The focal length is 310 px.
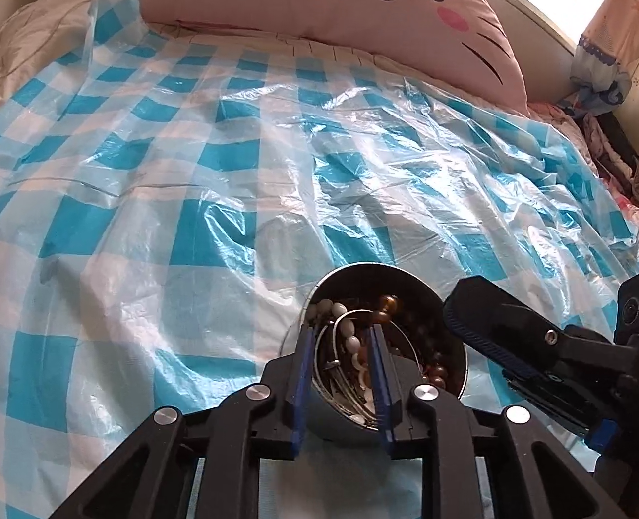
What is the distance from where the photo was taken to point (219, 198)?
0.709 ft

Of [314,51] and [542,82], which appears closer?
[314,51]

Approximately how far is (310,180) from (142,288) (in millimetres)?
172

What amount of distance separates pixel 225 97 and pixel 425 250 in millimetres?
324

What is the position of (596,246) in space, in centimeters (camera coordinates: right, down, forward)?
(46.1, -2.2, 35.4)

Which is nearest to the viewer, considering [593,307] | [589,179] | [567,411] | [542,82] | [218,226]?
[567,411]

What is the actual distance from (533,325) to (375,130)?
368 millimetres

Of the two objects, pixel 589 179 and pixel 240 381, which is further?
pixel 589 179

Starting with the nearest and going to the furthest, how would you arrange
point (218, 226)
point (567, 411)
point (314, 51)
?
point (567, 411)
point (218, 226)
point (314, 51)

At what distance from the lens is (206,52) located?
47.3cm

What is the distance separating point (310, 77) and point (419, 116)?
21.3cm

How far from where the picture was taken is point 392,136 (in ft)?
1.28

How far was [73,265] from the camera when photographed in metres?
0.15

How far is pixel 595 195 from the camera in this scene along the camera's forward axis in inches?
16.02

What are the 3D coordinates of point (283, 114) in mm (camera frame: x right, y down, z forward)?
(-49, -187, 363)

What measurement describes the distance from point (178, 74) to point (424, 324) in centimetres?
50.5

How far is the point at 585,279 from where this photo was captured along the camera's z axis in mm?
265

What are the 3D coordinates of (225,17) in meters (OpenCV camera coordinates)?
(-0.227, -0.558, 0.517)

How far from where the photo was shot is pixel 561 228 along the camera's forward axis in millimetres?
362

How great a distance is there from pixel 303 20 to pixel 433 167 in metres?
0.53

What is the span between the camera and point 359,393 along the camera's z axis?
0.14 metres

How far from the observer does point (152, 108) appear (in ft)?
1.01

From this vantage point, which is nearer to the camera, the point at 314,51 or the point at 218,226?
the point at 218,226
